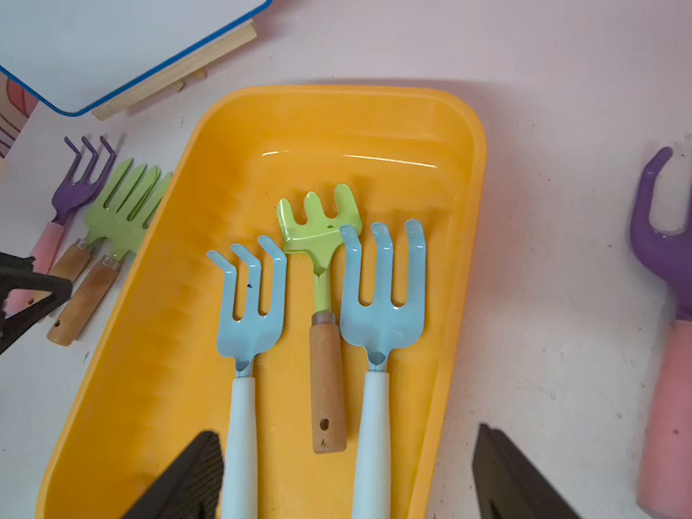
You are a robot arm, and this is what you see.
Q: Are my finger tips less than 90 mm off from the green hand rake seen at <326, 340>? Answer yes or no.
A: No
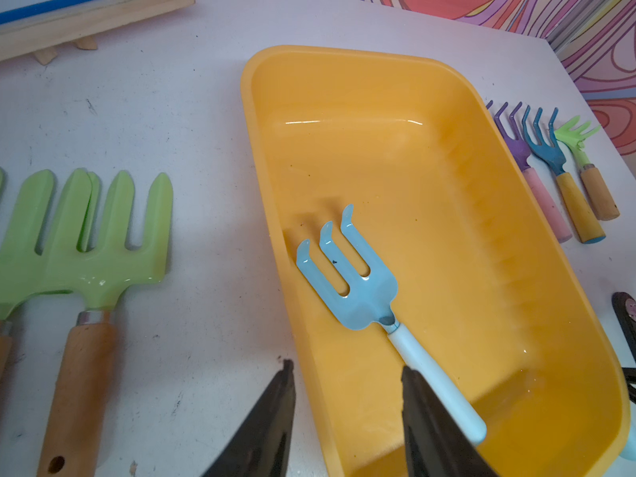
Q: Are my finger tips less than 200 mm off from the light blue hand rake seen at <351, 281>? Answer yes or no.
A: Yes
